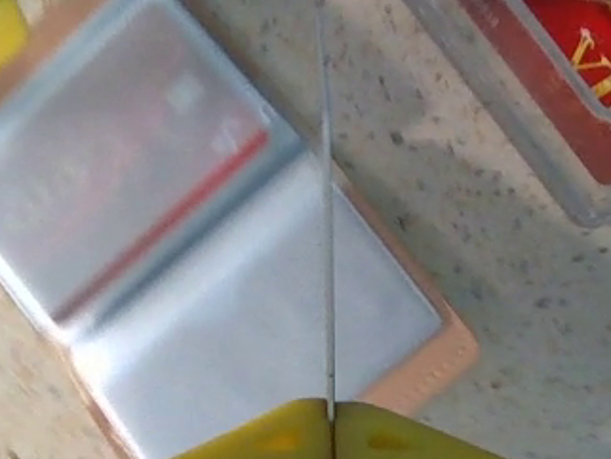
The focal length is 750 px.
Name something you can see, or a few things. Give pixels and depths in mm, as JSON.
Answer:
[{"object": "card holder", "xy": [170, 252], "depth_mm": 218}, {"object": "red card", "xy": [589, 23], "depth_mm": 175}, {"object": "blurred reddish card", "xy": [122, 147], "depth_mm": 217}]

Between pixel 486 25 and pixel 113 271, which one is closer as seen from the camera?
pixel 486 25

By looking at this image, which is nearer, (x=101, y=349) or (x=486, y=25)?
(x=486, y=25)

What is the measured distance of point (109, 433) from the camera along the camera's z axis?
0.228 meters

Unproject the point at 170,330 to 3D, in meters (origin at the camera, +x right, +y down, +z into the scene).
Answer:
(-0.039, 0.029, 0.219)

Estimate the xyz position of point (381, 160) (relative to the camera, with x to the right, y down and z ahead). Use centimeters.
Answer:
(2.2, -2.0, 21.7)

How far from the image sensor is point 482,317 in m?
0.217

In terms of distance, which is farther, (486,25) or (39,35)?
(39,35)

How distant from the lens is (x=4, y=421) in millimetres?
245

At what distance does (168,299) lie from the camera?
0.718 ft

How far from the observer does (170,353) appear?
220mm

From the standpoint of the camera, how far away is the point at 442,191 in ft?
0.706

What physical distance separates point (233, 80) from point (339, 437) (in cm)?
14.5

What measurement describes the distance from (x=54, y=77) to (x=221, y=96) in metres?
0.052

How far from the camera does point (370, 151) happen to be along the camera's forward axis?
21.7cm

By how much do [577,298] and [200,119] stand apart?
0.389 ft

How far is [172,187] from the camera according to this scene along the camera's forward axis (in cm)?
21.5

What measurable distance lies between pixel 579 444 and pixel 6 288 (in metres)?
0.174
